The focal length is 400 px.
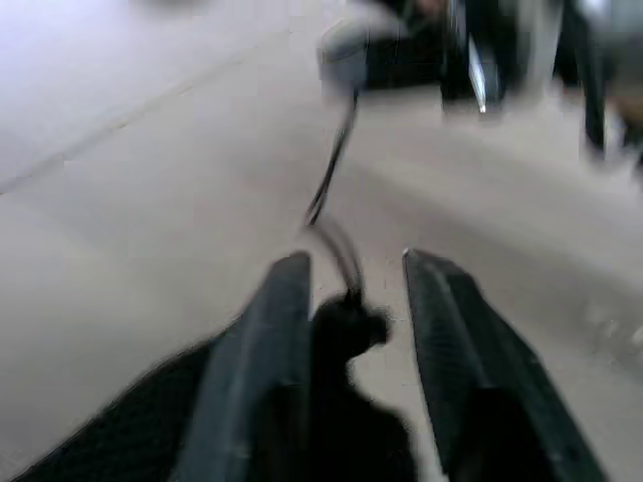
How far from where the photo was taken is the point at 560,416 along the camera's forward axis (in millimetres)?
61

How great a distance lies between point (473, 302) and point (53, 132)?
0.250 meters

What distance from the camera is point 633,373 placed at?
224mm

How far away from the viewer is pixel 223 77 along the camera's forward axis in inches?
13.07

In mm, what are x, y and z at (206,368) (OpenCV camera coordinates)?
(-20, 22, 69)

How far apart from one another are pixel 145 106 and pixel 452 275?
0.261 metres

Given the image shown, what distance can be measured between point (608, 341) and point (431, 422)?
0.726ft

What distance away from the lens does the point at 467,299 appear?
7.4 centimetres

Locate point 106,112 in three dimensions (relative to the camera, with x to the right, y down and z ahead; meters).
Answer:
(-0.138, -0.085, 0.253)

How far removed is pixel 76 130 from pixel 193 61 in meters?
0.140

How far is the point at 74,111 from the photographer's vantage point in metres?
0.244

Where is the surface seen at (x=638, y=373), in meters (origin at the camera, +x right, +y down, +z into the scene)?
(0.184, 0.074, 0.225)

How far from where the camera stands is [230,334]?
0.071m

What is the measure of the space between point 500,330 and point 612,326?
0.238 meters

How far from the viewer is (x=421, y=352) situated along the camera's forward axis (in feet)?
0.277

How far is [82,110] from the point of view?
247 mm

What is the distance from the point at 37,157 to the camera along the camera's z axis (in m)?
0.209

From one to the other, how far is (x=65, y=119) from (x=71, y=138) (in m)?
0.019
